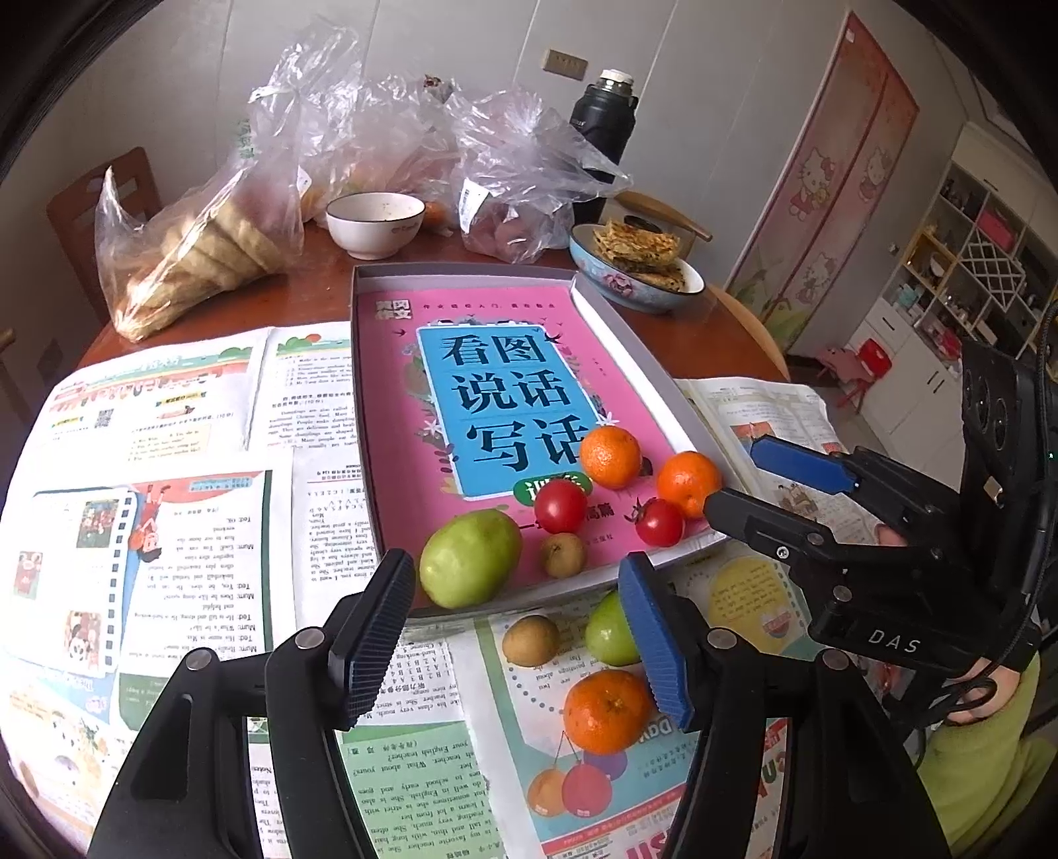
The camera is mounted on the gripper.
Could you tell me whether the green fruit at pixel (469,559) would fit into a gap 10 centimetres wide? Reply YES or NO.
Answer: YES
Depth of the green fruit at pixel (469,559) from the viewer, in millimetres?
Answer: 163 millimetres from the camera.
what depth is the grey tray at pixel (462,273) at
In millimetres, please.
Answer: It's roughly 353 millimetres from the lens.
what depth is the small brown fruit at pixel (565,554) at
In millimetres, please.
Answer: Somewhere near 194 millimetres.
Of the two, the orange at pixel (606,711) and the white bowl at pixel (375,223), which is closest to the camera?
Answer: The orange sits closer.
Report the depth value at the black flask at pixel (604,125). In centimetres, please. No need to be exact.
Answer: The black flask at pixel (604,125) sits about 46 centimetres away.
